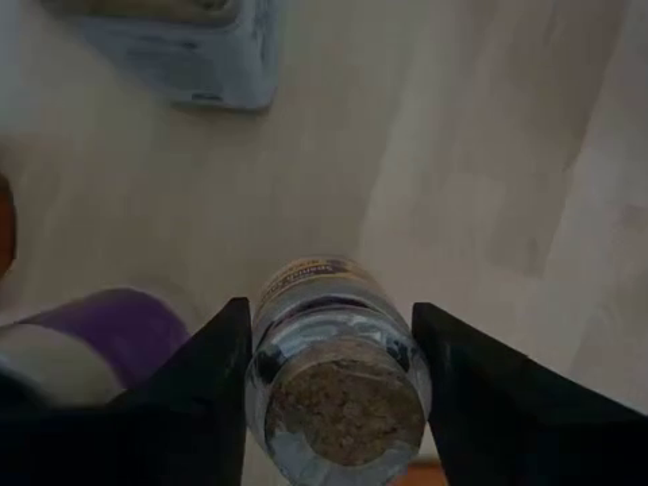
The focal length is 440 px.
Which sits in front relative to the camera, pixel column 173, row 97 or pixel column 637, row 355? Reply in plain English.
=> Of pixel column 637, row 355 and pixel column 173, row 97, the one nearer the lens is pixel column 173, row 97.
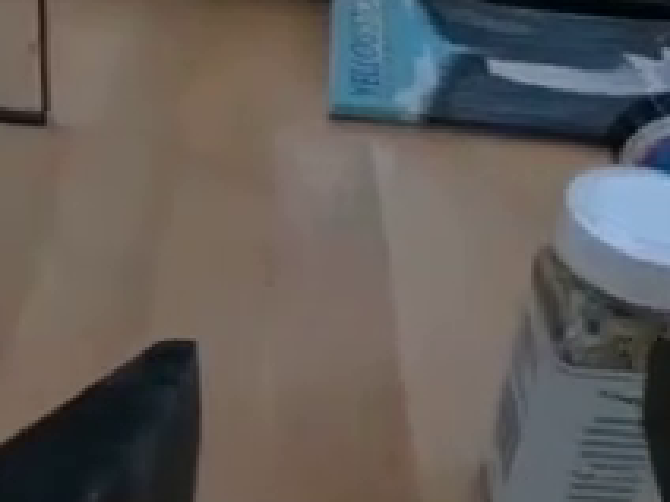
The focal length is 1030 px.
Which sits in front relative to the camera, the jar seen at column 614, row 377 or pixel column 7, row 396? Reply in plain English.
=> Of pixel column 7, row 396 and the jar seen at column 614, row 377, the one nearer the lens is the jar seen at column 614, row 377.
